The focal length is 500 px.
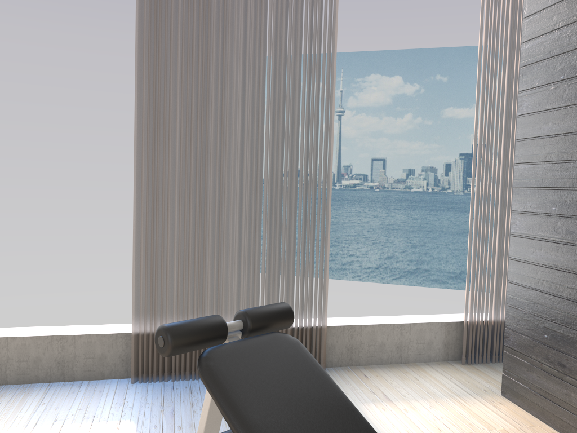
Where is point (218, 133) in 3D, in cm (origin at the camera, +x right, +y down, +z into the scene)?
(-38, -46, 276)

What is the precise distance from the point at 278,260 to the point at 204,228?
0.46 meters

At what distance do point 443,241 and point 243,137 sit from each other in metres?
29.7

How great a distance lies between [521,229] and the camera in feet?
8.55

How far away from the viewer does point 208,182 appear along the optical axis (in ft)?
9.16

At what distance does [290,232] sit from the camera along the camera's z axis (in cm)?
293

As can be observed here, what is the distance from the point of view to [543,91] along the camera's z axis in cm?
247

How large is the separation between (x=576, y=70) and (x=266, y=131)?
1.54 m

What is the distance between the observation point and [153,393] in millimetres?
2629

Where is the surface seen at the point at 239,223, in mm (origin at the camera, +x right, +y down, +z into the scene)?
(-279, 40, 2830)

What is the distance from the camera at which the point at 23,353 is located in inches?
106

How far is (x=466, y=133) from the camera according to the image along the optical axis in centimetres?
3011

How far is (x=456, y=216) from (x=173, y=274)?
97.6 ft

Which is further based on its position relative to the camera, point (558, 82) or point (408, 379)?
point (408, 379)

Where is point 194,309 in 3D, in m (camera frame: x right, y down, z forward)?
(-0.53, 0.52, 2.79)

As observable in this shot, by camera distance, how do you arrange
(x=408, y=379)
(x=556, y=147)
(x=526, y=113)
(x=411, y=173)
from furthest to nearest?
(x=411, y=173)
(x=408, y=379)
(x=526, y=113)
(x=556, y=147)

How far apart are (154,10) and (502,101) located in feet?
7.03

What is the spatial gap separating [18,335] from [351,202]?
3018 cm

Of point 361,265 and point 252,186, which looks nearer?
point 252,186

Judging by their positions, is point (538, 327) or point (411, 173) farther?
point (411, 173)

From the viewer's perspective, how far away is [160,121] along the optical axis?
269 centimetres

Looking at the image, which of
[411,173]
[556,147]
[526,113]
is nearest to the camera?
[556,147]

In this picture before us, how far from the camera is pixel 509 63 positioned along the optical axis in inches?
124
